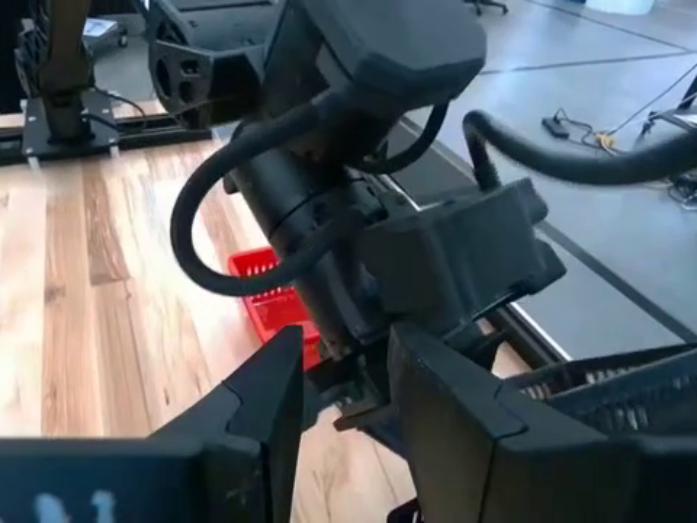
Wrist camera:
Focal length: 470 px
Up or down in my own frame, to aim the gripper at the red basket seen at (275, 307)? down
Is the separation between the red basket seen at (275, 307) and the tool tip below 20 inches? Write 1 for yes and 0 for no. 1
